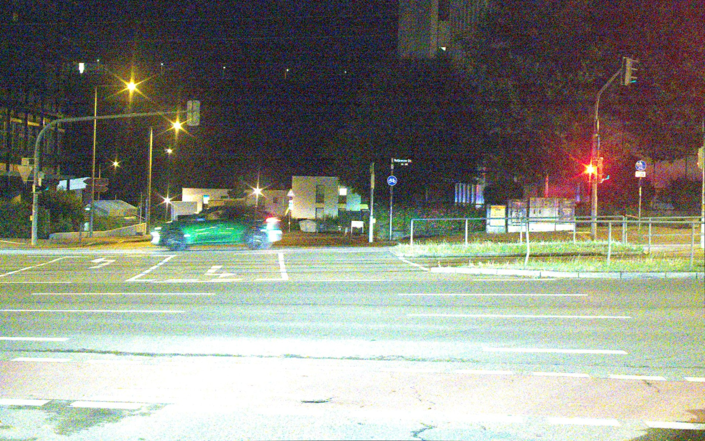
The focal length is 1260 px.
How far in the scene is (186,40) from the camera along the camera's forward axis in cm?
3134

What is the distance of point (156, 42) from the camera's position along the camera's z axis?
31369 mm

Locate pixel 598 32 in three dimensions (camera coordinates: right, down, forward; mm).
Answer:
(11069, -8091, 56035)

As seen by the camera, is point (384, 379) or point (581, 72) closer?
point (384, 379)

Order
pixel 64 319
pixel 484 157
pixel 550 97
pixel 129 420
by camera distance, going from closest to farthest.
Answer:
pixel 129 420, pixel 64 319, pixel 550 97, pixel 484 157

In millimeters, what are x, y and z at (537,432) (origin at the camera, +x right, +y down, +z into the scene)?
(1307, 1502, 8795)

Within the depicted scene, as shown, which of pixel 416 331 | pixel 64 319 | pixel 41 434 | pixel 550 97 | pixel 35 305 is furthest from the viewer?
pixel 550 97

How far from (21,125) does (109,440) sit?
61.6m

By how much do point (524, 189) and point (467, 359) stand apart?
48.9 metres

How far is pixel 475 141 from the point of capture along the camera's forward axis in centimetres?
5421

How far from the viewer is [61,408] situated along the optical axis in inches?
367

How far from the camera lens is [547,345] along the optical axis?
14.1 metres

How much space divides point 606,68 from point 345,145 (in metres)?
26.7

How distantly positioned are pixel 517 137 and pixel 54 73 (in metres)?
33.6

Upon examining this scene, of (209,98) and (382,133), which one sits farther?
(382,133)

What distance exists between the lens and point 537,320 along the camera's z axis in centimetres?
1666

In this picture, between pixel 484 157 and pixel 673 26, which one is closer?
pixel 673 26

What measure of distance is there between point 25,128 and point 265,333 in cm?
5908

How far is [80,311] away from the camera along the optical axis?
17331 millimetres

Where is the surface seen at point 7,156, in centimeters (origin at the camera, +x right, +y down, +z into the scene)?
(-1835, -317, 6738)

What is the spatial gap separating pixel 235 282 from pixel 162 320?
24.6 feet

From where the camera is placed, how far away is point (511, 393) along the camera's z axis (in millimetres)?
10457

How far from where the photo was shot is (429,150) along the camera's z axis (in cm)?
5800
